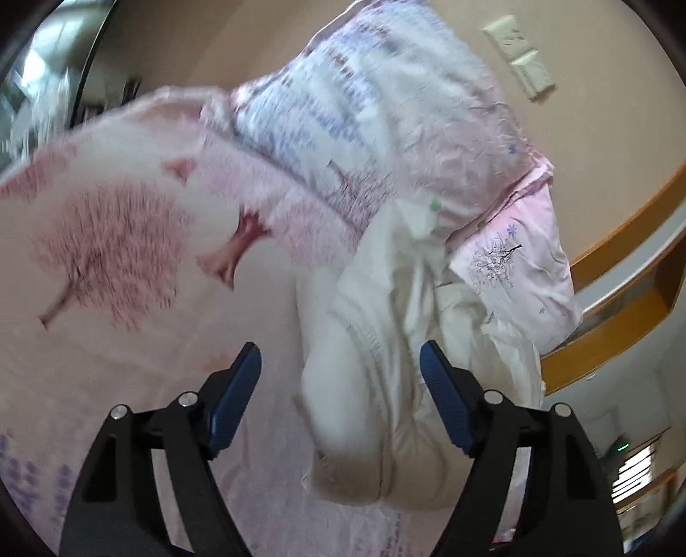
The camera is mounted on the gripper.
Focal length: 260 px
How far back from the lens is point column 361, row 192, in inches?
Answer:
14.0 in
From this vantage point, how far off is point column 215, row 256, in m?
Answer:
0.206 m
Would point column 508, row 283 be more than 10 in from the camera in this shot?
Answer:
yep
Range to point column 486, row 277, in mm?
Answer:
494 mm
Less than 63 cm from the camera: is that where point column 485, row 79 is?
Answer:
yep
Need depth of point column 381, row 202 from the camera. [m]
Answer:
0.367 m
